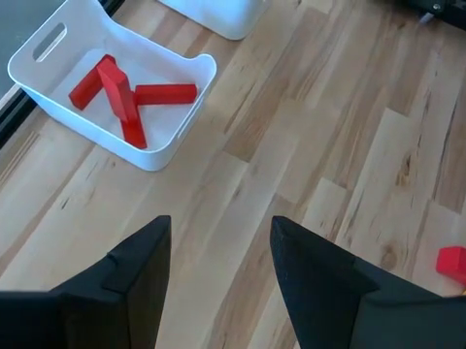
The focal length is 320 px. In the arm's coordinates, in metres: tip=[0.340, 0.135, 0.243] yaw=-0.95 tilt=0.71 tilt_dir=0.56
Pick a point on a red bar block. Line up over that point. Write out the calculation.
Red bar block: at (463, 266)
Spot straight below the gripper: (195, 276)
Offset right in the picture ≈ 0.294 m
Offset up in the picture ≈ 0.009 m
Picture right, in the arm's axes = (cos(yaw), sin(yaw)) = (cos(-0.95), sin(-0.95)) = (0.582, -0.813)
Picture up, in the arm's axes = (-sin(yaw), cos(yaw)) = (0.813, 0.582)
Move = offset right × picture right + offset up × picture up = 0.294 × (0.582, -0.813) + 0.009 × (0.813, 0.582) = (0.178, -0.234) m
Target = tip + move = (0.340, 0.135) + (0.178, -0.234) = (0.518, -0.099) m
Length of the move = √(0.178² + (-0.234)²) = 0.294 m
Lined up before moving (within 0.02 m)? 0.294 ≥ 0.02, so no
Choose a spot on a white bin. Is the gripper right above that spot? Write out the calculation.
White bin: at (80, 35)
Spot straight below the gripper: (195, 276)
Offset right in the picture ≈ -0.149 m
Offset up in the picture ≈ 0.292 m
Picture right, in the arm's axes = (cos(yaw), sin(yaw)) = (cos(-0.95), sin(-0.95)) = (0.582, -0.813)
Picture up, in the arm's axes = (-sin(yaw), cos(yaw)) = (0.813, 0.582)
Move = offset right × picture right + offset up × picture up = -0.149 × (0.582, -0.813) + 0.292 × (0.813, 0.582) = (0.151, 0.291) m
Target = tip + move = (0.340, 0.135) + (0.151, 0.291) = (0.491, 0.426) m
Length of the move = √(0.151² + 0.291²) = 0.328 m
Lined up (within 0.02 m)? 0.328 ≥ 0.02, so no
